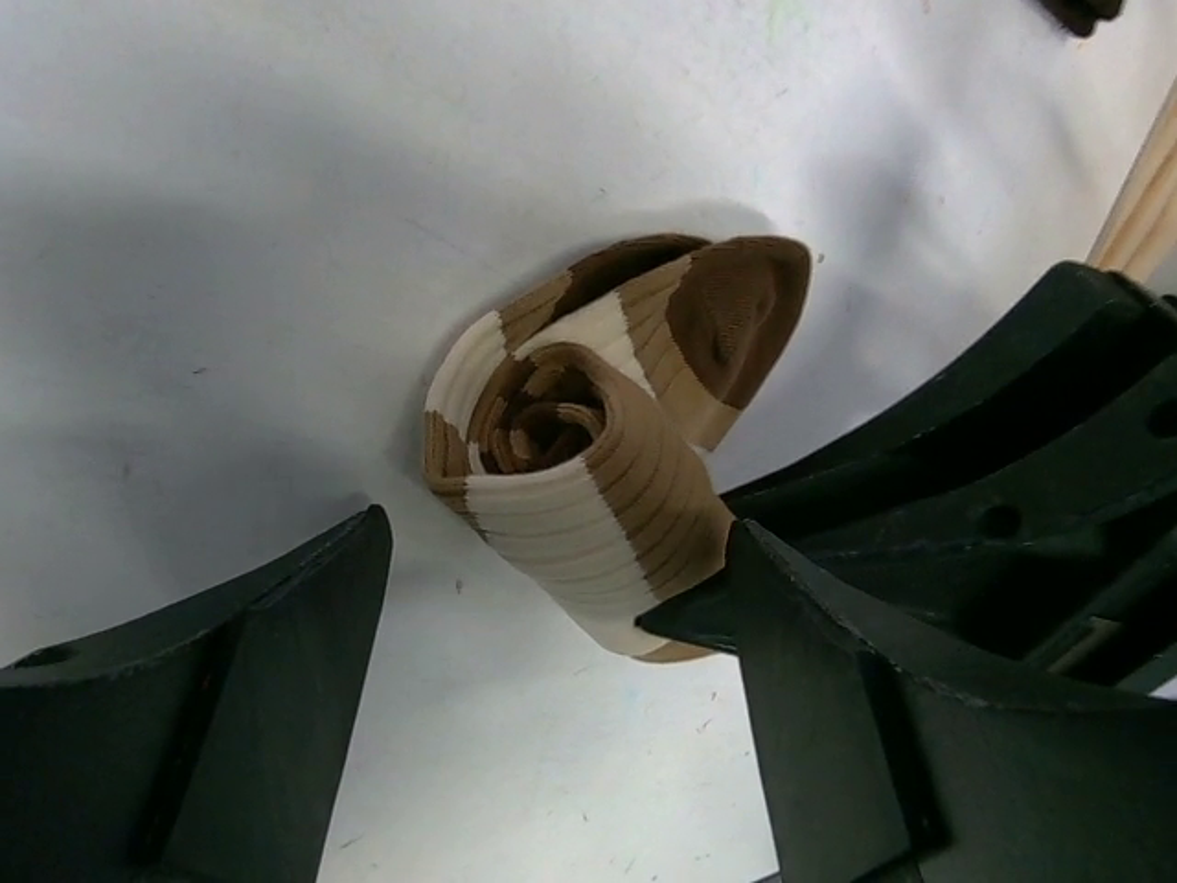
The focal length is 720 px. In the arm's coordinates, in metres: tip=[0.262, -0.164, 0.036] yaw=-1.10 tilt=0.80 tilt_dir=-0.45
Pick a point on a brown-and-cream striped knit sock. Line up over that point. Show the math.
Brown-and-cream striped knit sock: pixel (574, 403)
Going straight down, the gripper lands at: (557, 531)
Error right in the image ≈ 0.012 m
Error up in the image ≈ 0.023 m
Image right, in the arm's axes = (cos(yaw), sin(yaw)) = (cos(-1.10), sin(-1.10)) = (0.454, -0.891)
Image up, in the arm's axes = (-sin(yaw), cos(yaw)) = (0.891, 0.454)
Move = error right × image right + error up × image up = 0.012 × (0.454, -0.891) + 0.023 × (0.891, 0.454) = (0.026, 0.000) m
Goal = tip + move = (0.262, -0.164) + (0.026, 0.000) = (0.288, -0.164) m
Distance to move = √(0.026² + 0.000²) = 0.026 m
Lined up before moving (within 0.02 m)? 0.026 ≥ 0.02, so no
